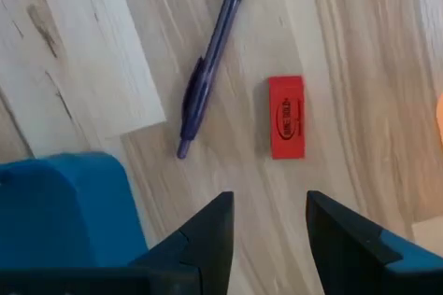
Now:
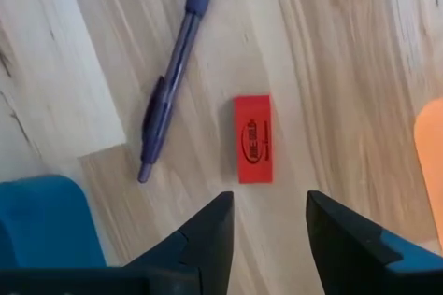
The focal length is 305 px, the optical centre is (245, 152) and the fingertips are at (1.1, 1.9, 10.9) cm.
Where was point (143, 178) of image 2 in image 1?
[181, 154]
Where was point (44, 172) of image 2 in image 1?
[86, 147]
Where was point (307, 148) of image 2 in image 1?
[336, 127]
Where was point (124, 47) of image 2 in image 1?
[165, 29]
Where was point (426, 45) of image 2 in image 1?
out of view
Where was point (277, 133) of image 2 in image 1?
[309, 112]
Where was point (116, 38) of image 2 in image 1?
[157, 21]
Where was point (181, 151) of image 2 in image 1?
[218, 128]
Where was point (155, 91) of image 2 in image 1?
[195, 72]
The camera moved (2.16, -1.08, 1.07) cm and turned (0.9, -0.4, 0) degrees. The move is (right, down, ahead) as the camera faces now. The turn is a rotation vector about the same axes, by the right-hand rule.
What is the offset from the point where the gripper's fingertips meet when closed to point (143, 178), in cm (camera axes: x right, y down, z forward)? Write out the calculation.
Match in image 1: (181, 154)
Lens distortion: small
Corrected for the turn = (181, 154) rotated by (-0.9, 0.4, 0) degrees = (183, 159)
Shift in x = 183 - 143 = 40 px
Pixels from centre = 183 - 245 = -62 px
Depth = (focal length × move right - pixels from centre × move ahead) / shift = (305 × 2.16 - (-62) × 1.07) / 40 = (658.8 - (-66.34)) / 40 = 725.14 / 40 = 18.1 cm
Right of the camera = (x - centre x) × depth / focal length = (143 - 245) × 18.1 / 305 = -6.1 cm
Down from the camera = (y - centre y) × depth / focal length = (178 - 152) × 18.1 / 305 = 1.5 cm
From the fingertips = (right, down, depth) - fingertips = (-6.1, 1.5, 18.1) - (1.1, 1.9, 10.9) = (-7.2, -0.4, 7.2) cm
Between the fingers? no
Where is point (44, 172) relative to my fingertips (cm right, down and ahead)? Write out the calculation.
Match in image 1: (86, 147)
Lens distortion: small
Corrected for the turn = (86, 147) rotated by (-0.9, 0.4, 0) degrees = (89, 152)
Shift in x = 89 - 44 = 45 px
Pixels from centre = 89 - 245 = -156 px
Depth = (focal length × move right - pixels from centre × move ahead) / shift = (305 × 2.16 - (-156) × 1.07) / 45 = (658.8 - (-166.92)) / 45 = 825.72 / 45 = 18.3 cm
Right of the camera ≈ -12.2 cm
Down from the camera ≈ 1.2 cm
From the fingertips = (right, down, depth) - fingertips = (-12.2, 1.2, 18.3) - (1.1, 1.9, 10.9) = (-13.3, -0.7, 7.4) cm
Between the fingers? no
